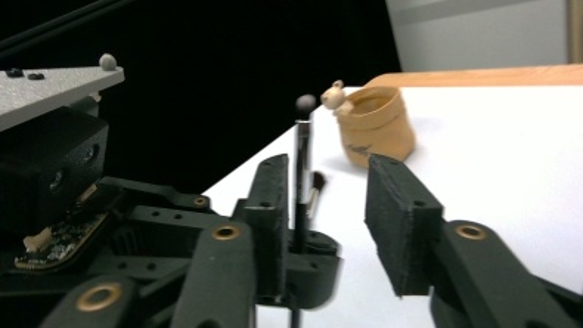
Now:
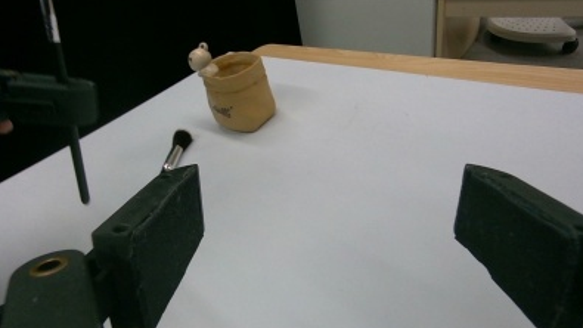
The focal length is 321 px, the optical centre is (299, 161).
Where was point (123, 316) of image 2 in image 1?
on the gripper
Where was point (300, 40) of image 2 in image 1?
[399, 66]
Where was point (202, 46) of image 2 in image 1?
[337, 84]
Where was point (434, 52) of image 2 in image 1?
[570, 58]
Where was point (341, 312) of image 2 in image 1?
out of view
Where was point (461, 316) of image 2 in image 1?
out of view
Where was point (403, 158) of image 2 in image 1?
out of view
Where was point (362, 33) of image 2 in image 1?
[471, 49]
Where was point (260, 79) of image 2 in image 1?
[401, 112]
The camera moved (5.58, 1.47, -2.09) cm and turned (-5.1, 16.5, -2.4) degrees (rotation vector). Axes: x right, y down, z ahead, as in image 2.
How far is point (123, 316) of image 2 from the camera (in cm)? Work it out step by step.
Match in image 1: it moves with the camera, so can't triangulate
Estimated depth: about 7.0 cm
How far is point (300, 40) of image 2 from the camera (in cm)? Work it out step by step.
Match in image 1: (399, 66)
Lens distortion: small
With the camera's turn undone = (399, 66) rotated by (5.1, -16.5, 2.4) degrees = (309, 42)
Shift in x = 309 - 300 = 9 px, too small to triangulate
Estimated depth: about 175.0 cm
